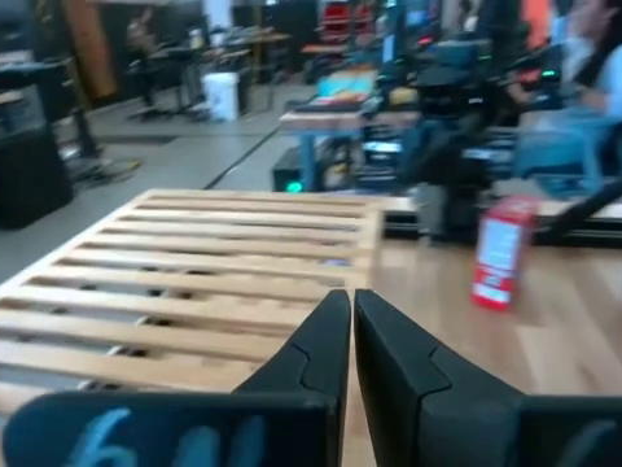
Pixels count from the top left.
[request] Which of these is closer to the viewer: the point at (268,81) or the table at pixel (605,354)?
[reply] The table at pixel (605,354).
[request] Depth reading at the point at (217,167)?
[reply] 3.82 meters.
[request] Under 3.9 meters from the camera, the point at (27,200)?
[reply] Yes.
[request] What depth does the camera see the point at (473,125) at?
[reply] 0.48 meters.
[request] Which lies at a shorter distance from the camera: the point at (254,359) or the point at (288,49)?
[reply] The point at (254,359).
